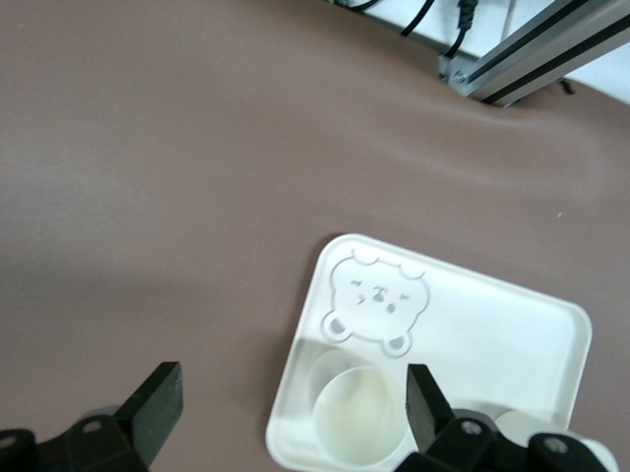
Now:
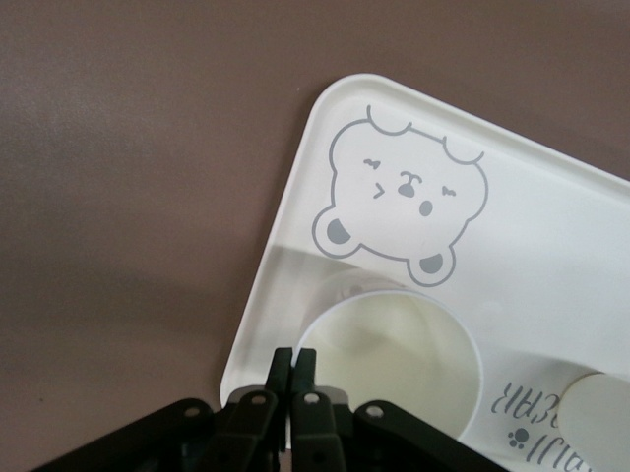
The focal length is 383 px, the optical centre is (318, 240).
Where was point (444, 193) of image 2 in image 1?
[401, 298]
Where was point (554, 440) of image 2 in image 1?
hidden
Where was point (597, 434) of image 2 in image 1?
hidden
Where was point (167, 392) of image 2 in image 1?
[230, 438]
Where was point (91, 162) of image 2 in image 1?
[186, 292]
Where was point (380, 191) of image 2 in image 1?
[362, 299]
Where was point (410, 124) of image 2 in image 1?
[378, 258]
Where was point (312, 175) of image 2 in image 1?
[320, 292]
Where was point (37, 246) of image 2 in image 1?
[152, 345]
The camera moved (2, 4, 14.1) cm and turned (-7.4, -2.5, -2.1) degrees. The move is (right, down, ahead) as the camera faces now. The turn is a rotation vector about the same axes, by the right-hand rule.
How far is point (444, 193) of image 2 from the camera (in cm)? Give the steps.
Same point in image 1: (401, 298)
Lens distortion: small
Without the rotation = (401, 298) rotated by (7.4, 2.5, 2.1) degrees = (416, 252)
Disparity in y = 252 - 193 = 59 px
Pixels from centre = 252 - 240 = 12 px
Depth = (focal length × move down - pixels from centre × move ahead) / disparity = (383 × 4 - 12 × 14.1) / 59 = (1532 - 169.2) / 59 = 1362.8 / 59 = 23.1 cm
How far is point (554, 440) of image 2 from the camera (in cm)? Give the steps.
Same point in image 1: hidden, so can't triangulate
Depth ≈ 26.6 cm
